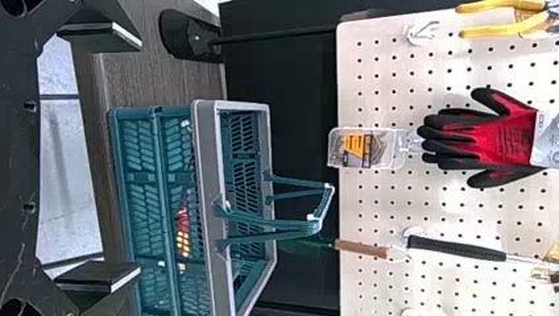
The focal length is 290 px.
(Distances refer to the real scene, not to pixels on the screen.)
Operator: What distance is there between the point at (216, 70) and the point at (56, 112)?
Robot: 30.7 in
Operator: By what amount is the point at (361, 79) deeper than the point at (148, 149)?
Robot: 6.0 in
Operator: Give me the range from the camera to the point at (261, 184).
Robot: 20.3 in
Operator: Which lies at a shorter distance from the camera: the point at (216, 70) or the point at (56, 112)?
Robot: the point at (216, 70)
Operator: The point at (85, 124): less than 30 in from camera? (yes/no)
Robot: yes
